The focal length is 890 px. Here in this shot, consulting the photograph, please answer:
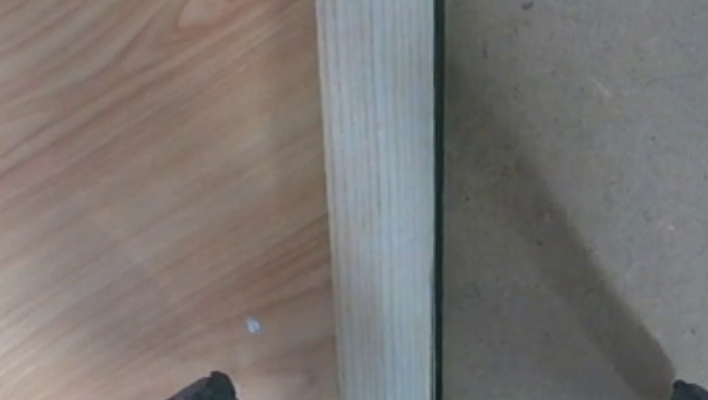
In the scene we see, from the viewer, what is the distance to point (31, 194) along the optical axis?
15.0 centimetres

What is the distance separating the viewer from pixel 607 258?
0.14 m

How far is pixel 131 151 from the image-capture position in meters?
0.15

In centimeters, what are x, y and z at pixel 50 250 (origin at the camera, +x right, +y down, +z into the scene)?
(-5.0, 0.9, 15.4)

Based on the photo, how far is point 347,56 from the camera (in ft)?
0.40

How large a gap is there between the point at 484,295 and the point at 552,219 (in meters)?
0.02

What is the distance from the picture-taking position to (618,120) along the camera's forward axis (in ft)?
0.45

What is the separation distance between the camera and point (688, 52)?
131 millimetres

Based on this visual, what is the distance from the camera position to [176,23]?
0.455ft

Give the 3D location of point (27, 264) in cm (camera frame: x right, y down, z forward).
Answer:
(-5.4, 1.1, 15.5)

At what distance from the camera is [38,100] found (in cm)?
14.4

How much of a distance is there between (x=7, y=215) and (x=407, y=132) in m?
0.07

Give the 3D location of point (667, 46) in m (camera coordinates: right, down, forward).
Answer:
(0.047, -0.023, 0.131)

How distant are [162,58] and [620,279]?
8.1 centimetres

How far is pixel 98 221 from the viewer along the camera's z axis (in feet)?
0.50

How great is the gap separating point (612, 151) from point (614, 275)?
0.02 m
